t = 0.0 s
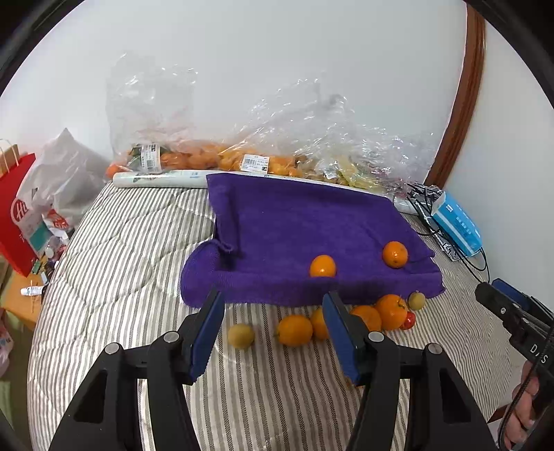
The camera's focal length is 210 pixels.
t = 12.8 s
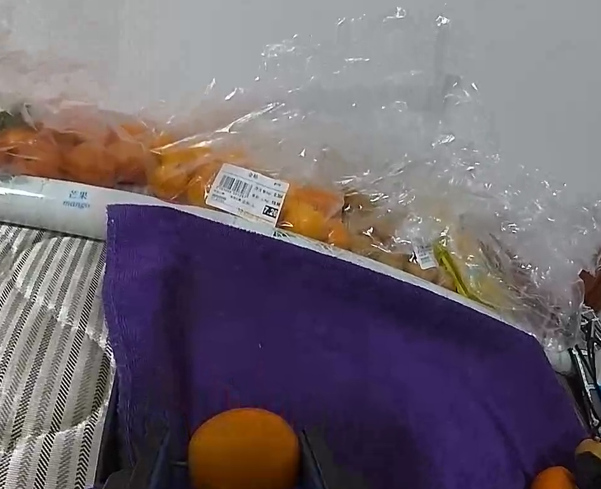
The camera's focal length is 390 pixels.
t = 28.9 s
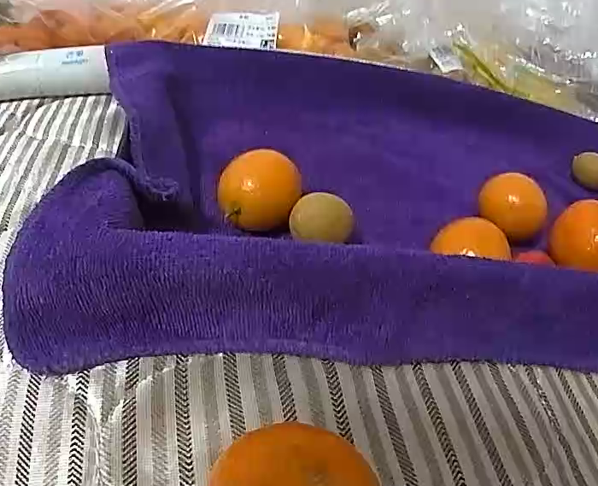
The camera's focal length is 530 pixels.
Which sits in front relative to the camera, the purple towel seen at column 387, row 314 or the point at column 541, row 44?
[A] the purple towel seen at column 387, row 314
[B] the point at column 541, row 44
A
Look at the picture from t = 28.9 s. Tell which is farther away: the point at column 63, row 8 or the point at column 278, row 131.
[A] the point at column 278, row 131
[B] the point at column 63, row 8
B
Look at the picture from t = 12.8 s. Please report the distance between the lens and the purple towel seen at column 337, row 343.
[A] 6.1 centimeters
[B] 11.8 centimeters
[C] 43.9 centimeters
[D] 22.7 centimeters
D
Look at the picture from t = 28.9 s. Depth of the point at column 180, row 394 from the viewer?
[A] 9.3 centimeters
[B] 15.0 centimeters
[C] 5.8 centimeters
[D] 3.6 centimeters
B
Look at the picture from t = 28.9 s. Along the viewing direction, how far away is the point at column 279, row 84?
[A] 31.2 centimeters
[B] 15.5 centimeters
A
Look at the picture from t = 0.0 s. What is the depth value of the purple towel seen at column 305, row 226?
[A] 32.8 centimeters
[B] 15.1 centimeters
A
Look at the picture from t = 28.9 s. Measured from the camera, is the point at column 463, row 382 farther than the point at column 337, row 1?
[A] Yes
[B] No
B
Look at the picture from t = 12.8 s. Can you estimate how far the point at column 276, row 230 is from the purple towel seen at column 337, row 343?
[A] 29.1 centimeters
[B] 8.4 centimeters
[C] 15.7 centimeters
B
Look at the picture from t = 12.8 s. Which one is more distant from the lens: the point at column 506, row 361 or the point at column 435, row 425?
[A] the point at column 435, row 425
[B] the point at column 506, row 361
B
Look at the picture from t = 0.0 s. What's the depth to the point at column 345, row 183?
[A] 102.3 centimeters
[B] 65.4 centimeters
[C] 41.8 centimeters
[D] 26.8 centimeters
C
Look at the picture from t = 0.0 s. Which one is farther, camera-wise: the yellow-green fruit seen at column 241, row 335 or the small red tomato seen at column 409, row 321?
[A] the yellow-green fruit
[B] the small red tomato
B
